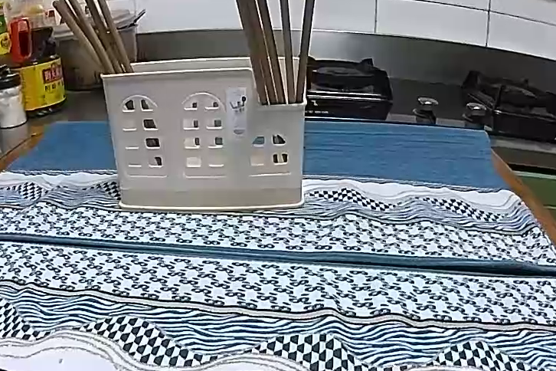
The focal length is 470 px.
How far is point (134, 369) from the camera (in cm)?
30.2
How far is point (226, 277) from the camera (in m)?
0.386
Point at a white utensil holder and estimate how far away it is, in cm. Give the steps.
Position in the image: (187, 149)
Edges: (112, 138), (303, 131)
Apparent size = √((303 - 112)² + (138 - 131)²) = 191 px
Actual size ≈ 18.7 cm
Distance from the camera = focal length × actual size / apparent size = 470 × 18.7 / 191 = 46.0 cm
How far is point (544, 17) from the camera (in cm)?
98.7
